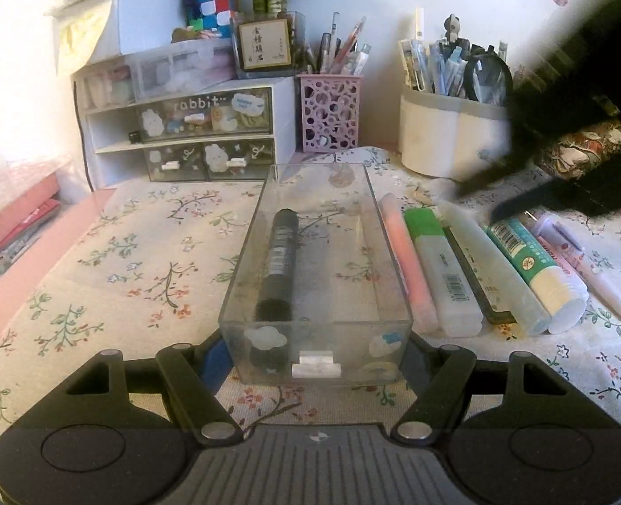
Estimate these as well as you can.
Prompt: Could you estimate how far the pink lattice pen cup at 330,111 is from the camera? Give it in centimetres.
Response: Roughly 36.3 cm from the viewpoint.

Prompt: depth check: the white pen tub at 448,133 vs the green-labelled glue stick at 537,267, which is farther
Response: Looks like the white pen tub.

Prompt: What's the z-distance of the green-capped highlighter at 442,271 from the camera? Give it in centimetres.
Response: The depth is 18.6 cm.

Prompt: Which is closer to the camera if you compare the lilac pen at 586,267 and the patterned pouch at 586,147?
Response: It looks like the lilac pen is nearer.

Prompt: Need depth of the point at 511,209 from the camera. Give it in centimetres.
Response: I'd estimate 15.0 cm.

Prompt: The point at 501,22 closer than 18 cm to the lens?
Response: no

